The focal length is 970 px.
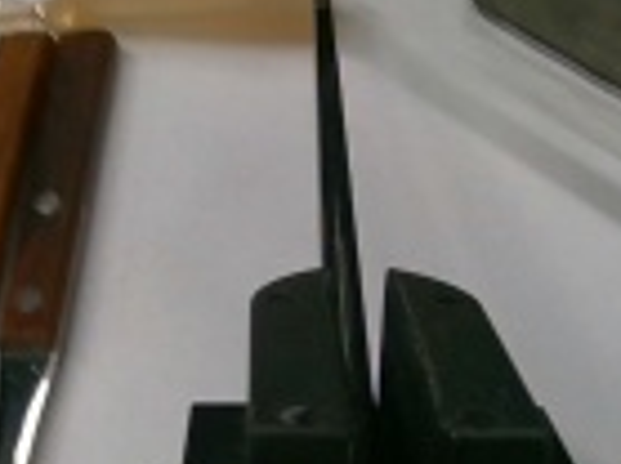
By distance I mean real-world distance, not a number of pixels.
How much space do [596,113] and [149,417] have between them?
127mm

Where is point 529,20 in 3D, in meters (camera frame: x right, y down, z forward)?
(0.054, -0.052, 0.245)

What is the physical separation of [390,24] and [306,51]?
24 mm

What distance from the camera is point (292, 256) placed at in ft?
0.71

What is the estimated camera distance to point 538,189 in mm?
223

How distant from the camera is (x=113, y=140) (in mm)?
245

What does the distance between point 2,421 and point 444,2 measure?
158mm

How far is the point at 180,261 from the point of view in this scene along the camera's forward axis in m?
0.22

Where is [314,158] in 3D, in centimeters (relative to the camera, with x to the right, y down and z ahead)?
(0.1, -1.7, 23.4)

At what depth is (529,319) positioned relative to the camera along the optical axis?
202mm

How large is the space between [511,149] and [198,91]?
0.08 metres

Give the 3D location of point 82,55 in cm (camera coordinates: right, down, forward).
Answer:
(-5.9, -4.5, 25.0)

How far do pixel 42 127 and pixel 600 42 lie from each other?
0.13 metres

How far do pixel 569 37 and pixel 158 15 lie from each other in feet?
0.34

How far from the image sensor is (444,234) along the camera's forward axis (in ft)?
0.71

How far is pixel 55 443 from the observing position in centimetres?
19.3

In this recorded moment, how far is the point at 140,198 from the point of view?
0.763ft

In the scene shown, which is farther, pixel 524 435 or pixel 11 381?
pixel 11 381

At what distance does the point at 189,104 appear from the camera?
0.821 feet
